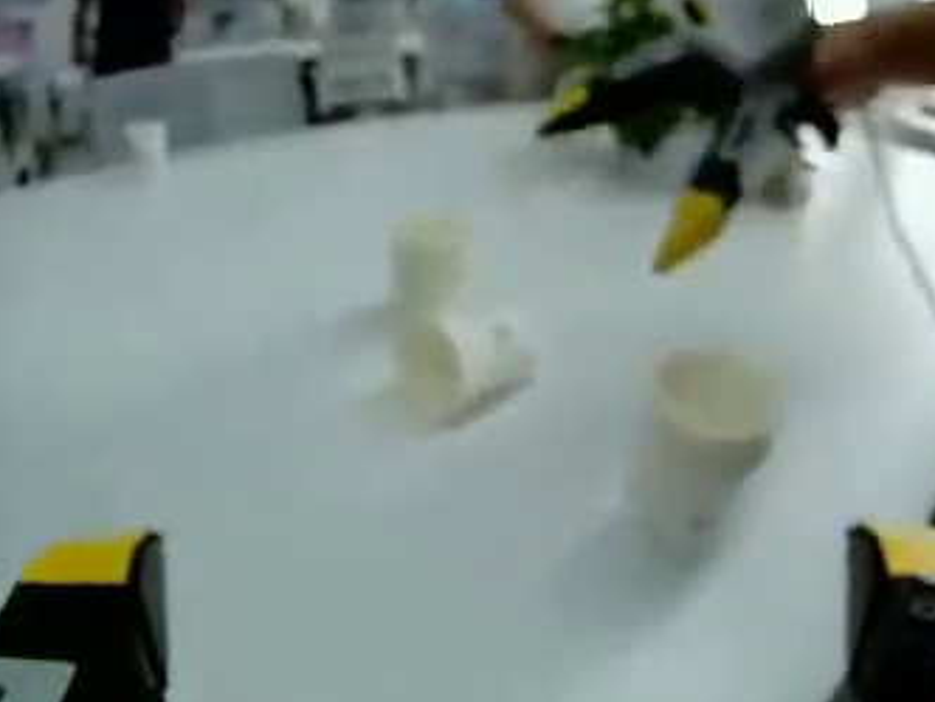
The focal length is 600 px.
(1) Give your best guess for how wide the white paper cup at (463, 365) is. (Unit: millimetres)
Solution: Something like 73 mm.
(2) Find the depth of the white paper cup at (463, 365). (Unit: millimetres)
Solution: The camera is 414 mm from the white paper cup at (463, 365).
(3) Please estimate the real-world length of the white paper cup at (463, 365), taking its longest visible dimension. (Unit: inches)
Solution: Roughly 4.2 in at its longest.
